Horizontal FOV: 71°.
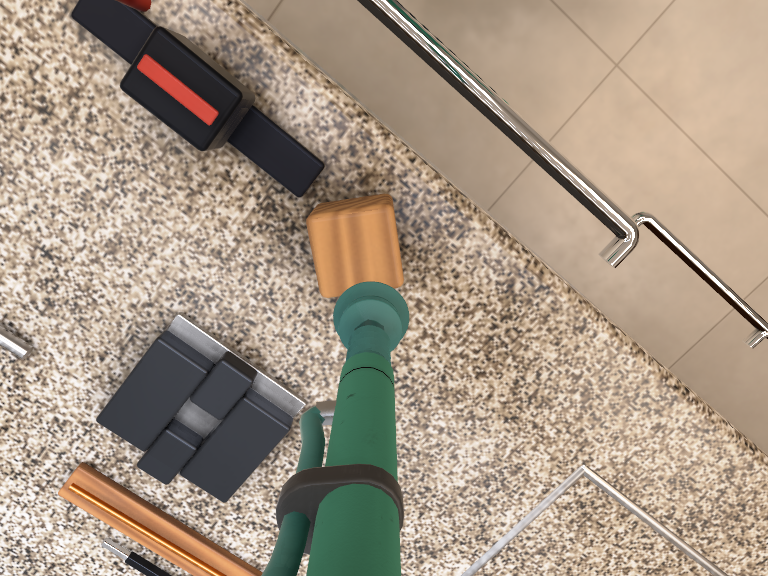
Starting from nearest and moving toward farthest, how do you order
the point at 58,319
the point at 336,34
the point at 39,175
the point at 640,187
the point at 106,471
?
1. the point at 39,175
2. the point at 58,319
3. the point at 106,471
4. the point at 336,34
5. the point at 640,187

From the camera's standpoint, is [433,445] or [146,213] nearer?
[146,213]

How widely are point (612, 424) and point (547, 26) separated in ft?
3.316

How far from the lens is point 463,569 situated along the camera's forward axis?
47.7 centimetres

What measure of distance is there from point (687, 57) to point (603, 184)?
0.316m

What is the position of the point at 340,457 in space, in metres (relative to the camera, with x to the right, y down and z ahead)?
(-0.010, 0.039, 0.124)

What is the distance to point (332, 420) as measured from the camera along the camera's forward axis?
0.511 ft

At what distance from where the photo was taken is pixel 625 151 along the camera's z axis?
1.241 metres

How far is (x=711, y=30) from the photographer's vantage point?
3.820 feet

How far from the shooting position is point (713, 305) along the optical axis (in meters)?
1.356

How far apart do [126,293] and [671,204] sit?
126.1 cm

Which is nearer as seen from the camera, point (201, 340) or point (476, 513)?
point (201, 340)

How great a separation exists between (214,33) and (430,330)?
252mm

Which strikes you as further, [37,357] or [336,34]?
[336,34]

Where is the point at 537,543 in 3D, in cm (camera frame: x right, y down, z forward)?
(13.4, 22.4, 46.8)

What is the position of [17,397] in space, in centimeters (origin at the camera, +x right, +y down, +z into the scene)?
(-29.1, 8.7, 42.4)

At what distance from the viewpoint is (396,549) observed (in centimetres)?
10.3

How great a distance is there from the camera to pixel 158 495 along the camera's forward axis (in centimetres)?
45.2

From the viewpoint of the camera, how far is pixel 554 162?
1.627 feet

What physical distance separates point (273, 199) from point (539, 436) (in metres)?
0.281

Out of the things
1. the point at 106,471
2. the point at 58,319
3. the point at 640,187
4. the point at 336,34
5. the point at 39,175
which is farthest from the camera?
the point at 640,187

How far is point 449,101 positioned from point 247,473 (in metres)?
1.005

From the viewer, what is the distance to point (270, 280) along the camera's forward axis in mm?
395
